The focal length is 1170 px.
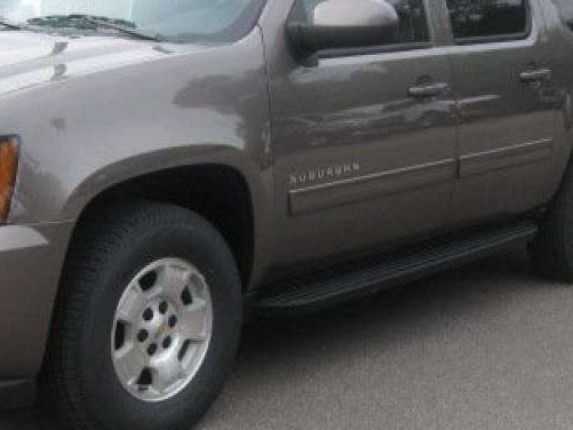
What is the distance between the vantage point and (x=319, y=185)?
4424 millimetres

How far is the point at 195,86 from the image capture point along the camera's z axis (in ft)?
12.9

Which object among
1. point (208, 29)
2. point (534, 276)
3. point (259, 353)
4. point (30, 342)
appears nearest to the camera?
point (30, 342)

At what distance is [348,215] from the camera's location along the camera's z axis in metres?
4.60

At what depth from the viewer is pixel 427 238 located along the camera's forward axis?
17.1 ft

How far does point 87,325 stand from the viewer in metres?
3.61

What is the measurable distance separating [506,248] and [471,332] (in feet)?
1.65

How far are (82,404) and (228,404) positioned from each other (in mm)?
834

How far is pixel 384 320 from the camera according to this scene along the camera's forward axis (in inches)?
222

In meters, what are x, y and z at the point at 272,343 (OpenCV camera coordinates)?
(-0.06, 0.57, 5.21)

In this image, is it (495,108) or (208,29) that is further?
(495,108)

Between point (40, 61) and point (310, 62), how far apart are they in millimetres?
1064

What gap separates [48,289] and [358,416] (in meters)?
1.37

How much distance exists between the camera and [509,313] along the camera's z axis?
5.84 m

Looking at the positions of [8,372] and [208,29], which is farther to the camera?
[208,29]

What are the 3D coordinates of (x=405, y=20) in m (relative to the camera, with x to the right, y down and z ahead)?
(0.50, -0.82, 4.94)

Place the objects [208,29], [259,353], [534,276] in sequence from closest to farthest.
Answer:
[208,29], [259,353], [534,276]

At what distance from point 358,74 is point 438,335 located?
1428 millimetres

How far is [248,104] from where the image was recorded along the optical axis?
162 inches

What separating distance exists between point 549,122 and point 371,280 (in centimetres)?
153

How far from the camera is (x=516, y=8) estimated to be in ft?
18.6

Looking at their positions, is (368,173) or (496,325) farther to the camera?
(496,325)

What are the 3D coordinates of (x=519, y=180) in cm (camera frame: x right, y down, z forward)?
(109, -17, 564)
